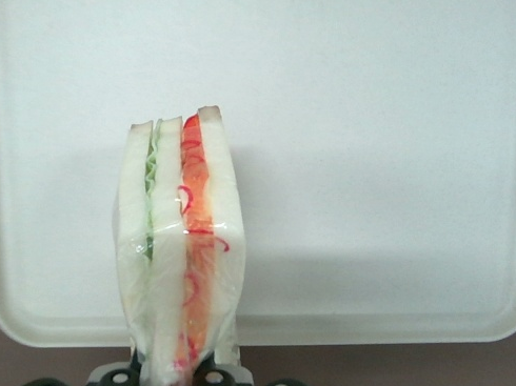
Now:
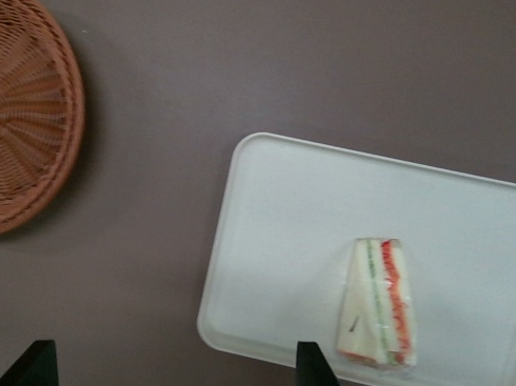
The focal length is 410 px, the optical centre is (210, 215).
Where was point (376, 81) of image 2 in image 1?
out of view
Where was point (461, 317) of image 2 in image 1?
[426, 194]
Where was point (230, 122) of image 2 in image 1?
out of view
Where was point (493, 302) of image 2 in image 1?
[470, 157]
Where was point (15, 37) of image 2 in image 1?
out of view
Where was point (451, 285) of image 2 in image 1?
[397, 145]
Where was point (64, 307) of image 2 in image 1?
out of view
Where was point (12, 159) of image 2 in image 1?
out of view
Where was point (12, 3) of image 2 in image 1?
out of view
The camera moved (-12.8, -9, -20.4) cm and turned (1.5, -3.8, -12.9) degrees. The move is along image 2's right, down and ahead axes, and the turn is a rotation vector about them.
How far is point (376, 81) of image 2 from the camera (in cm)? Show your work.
In image 1: out of view, so can't triangulate
Estimated depth ≈ 45.9 cm
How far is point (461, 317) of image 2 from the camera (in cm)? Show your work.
In image 1: (426, 194)
Lens distortion: small
Without the rotation = (426, 194) rotated by (-1.5, 3.8, 12.9) degrees = (460, 258)
Shift in y = 258 - 317 = -59 px
Pixels from centre = 258 - 215 = 43 px
Depth = (focal length · move down - pixels from centre · move ahead) / shift = (410 · (-9) - 43 · (-20.4)) / (-59) = (-3690 - (-877.2)) / (-59) = -2812.8 / (-59) = 47.7 cm
